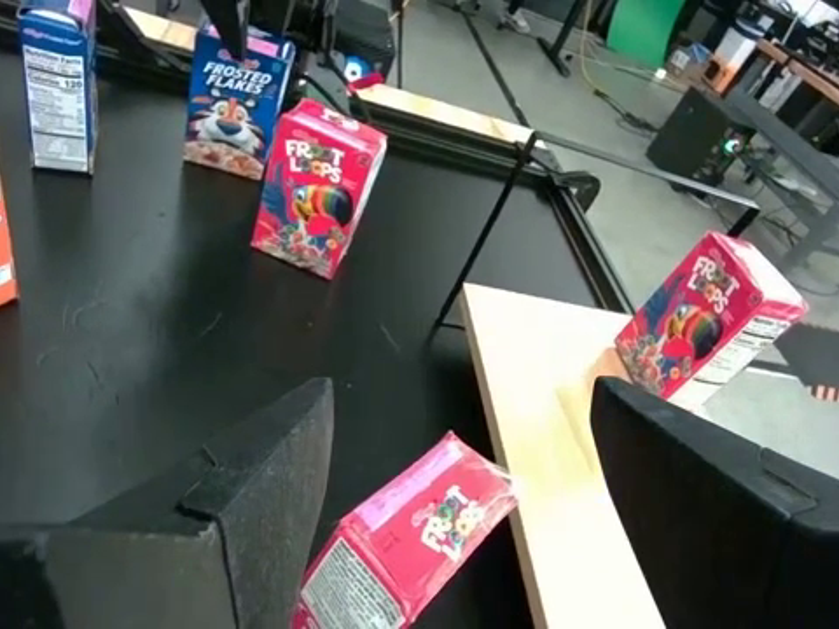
Q: Please determine whether the pink box near (x=728, y=304) exceeds 600 millimetres in straight-line distance from the gripper's fingertips. Reply YES or NO.
A: NO
Q: Measured from the red cereal box near (x=327, y=149), is the pink box near (x=728, y=304) up or down in the camera frame?
A: down
Q: Would a 180 millimetres forward shift leave the gripper's fingertips beyond the red cereal box near (x=327, y=149)? Reply YES or NO.
A: NO
Q: The gripper should line up with the red cereal box near (x=327, y=149); which way should it move sideways?
A: left
